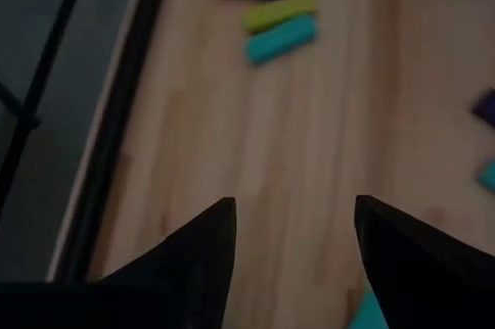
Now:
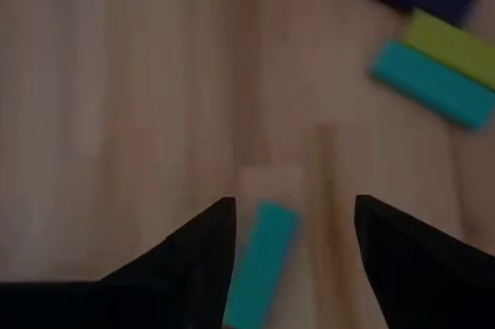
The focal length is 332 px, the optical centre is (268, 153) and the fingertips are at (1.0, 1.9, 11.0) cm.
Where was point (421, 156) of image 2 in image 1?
out of view
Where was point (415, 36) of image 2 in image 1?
out of view
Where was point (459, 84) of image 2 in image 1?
out of view
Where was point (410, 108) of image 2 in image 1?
out of view
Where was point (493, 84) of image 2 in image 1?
out of view
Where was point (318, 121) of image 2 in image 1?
[433, 205]
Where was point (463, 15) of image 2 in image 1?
out of view
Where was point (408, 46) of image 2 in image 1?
out of view
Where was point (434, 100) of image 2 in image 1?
out of view
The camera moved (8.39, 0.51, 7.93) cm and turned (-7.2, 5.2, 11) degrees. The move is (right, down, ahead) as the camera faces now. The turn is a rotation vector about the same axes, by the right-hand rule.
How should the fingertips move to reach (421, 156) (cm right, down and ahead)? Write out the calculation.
Match in image 1: out of view, so can't triangulate
Estimated depth ≈ 20.1 cm
Right of the camera = (x - centre x) · depth / focal length = (421 - 268) · 20.1 / 332 = 9.3 cm
Down from the camera = (y - centre y) · depth / focal length = (156 - 153) · 20.1 / 332 = 0.2 cm
Offset = (right, down, depth) - fingertips = (9.3, 0.2, 20.1) - (1.0, 1.9, 11.0) = (8.3, -1.7, 9.1) cm
If I closed now, would that point be between the fingertips? no
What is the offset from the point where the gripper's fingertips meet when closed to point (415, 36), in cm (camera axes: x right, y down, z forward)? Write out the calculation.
Match in image 1: out of view, so can't triangulate
Estimated depth ≈ 19.8 cm
Right of the camera = (x - centre x) · depth / focal length = (415 - 268) · 19.8 / 332 = 8.8 cm
Down from the camera = (y - centre y) · depth / focal length = (36 - 153) · 19.8 / 332 = -7.0 cm
Offset = (right, down, depth) - fingertips = (8.8, -7.0, 19.8) - (1.0, 1.9, 11.0) = (7.8, -8.9, 8.8) cm
If I closed now, would that point be between the fingertips? no
